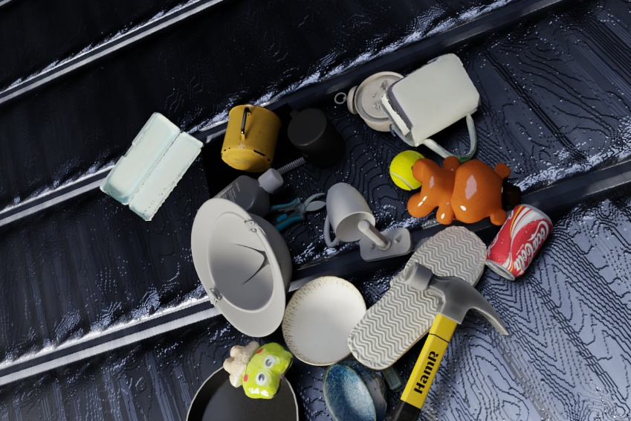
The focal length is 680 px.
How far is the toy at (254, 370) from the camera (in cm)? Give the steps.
Opposite edges: (223, 364), (291, 364)
Physical span ≈ 10.8 cm
Apparent span = 291 − 223 = 68 px
Distance from the camera = focal length × physical span / apparent span = 680 × 10.8 / 68 = 108.0 cm
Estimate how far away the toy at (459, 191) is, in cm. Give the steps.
Opposite edges: (407, 201), (509, 201)
Physical span ≈ 16.1 cm
Apparent span = 509 − 407 = 102 px
Distance from the camera = focal length × physical span / apparent span = 680 × 16.1 / 102 = 107.3 cm
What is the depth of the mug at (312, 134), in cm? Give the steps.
Opposite edges: (294, 111), (334, 164)
Physical span ≈ 12.2 cm
Apparent span = √((334 − 294)² + (164 − 111)²) = 66 px
Distance from the camera = focal length × physical span / apparent span = 680 × 12.2 / 66 = 125.7 cm
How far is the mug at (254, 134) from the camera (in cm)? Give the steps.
Opposite edges: (258, 105), (244, 171)
Physical span ≈ 12.4 cm
Apparent span = √((258 − 244)² + (171 − 105)²) = 67 px
Distance from the camera = focal length × physical span / apparent span = 680 × 12.4 / 67 = 125.9 cm
